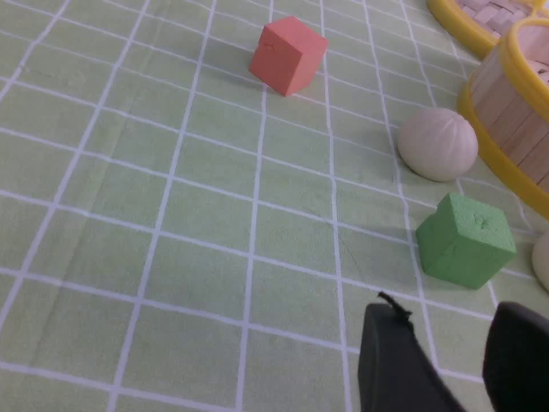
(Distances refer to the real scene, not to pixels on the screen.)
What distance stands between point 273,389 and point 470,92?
1.044 feet

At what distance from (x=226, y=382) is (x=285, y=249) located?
81mm

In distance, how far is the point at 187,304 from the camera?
0.223 m

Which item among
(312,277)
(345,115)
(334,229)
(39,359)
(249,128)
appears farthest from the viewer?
(345,115)

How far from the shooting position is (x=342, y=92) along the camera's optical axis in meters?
0.393

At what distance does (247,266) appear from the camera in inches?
9.81

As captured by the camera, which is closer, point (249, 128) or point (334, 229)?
point (334, 229)

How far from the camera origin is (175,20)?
1.238ft

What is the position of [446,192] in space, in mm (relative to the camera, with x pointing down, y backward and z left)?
(-9, -351, -114)

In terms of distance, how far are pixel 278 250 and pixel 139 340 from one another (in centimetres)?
8.7

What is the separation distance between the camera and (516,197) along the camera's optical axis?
0.378m

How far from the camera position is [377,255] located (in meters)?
0.287

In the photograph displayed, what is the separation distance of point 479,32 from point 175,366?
47.6 cm

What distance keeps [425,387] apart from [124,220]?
0.185 m

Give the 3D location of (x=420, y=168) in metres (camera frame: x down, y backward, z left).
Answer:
(-0.025, -0.350, -0.097)

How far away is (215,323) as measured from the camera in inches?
8.75

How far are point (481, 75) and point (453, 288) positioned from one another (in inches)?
8.38

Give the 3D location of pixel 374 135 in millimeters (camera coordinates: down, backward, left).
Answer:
(-50, -368, -70)

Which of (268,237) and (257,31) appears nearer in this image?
(268,237)

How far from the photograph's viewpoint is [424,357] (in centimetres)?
9.5

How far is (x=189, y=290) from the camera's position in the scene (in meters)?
0.229

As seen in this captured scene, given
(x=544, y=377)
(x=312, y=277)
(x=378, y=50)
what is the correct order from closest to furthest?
1. (x=544, y=377)
2. (x=312, y=277)
3. (x=378, y=50)

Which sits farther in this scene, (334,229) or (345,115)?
(345,115)
